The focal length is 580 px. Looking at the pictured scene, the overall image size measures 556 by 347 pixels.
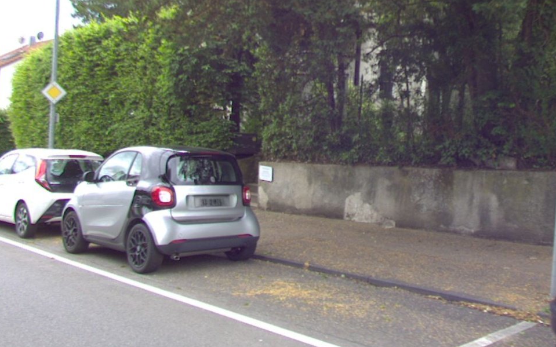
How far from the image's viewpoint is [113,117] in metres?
17.0

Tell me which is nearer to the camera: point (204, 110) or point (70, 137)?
point (204, 110)

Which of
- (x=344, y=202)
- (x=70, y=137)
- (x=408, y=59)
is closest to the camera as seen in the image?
(x=408, y=59)

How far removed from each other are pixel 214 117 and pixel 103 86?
4787mm

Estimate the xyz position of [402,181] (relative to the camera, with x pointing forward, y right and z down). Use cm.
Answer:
(985, 216, 14)

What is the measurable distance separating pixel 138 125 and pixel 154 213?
9.01 m

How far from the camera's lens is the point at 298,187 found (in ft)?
38.9

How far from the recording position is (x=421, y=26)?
29.3 feet

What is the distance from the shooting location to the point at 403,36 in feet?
32.3

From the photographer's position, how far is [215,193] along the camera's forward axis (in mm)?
7536

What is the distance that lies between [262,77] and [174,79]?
2144 millimetres

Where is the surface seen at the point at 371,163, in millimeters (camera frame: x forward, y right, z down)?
(10389, 1718, -178)

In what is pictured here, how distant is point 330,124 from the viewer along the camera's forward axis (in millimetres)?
13714

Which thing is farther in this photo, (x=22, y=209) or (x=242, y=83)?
(x=242, y=83)

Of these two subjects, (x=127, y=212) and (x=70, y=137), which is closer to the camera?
(x=127, y=212)

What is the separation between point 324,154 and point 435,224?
9.79 feet

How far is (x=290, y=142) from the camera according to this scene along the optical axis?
39.7 ft

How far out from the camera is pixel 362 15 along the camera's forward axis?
21.7ft

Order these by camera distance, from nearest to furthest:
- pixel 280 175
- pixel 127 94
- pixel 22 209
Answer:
pixel 22 209, pixel 280 175, pixel 127 94

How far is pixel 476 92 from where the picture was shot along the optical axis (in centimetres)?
902

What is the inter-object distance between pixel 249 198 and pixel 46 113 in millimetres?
13854

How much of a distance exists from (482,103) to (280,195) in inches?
201

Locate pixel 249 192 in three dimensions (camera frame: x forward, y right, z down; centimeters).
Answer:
(797, -37, 24)
